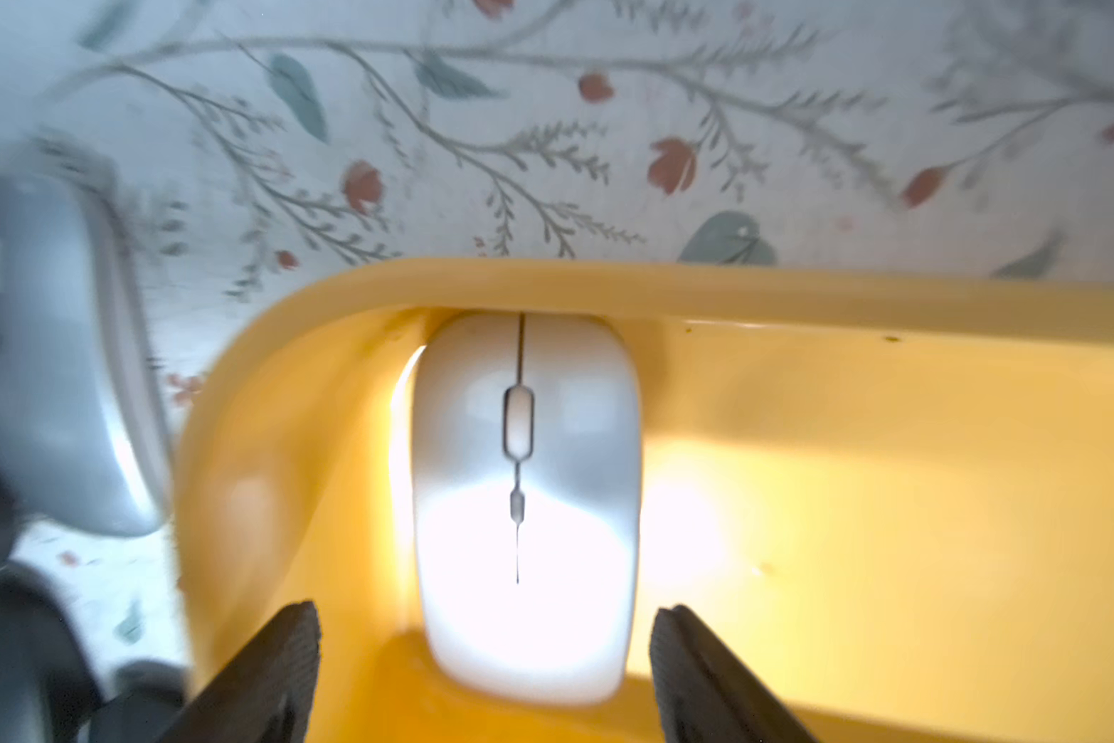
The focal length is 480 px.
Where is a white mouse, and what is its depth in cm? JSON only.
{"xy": [526, 432], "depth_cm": 11.2}
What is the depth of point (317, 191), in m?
0.132
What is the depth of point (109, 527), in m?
0.158
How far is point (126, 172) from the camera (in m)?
0.141
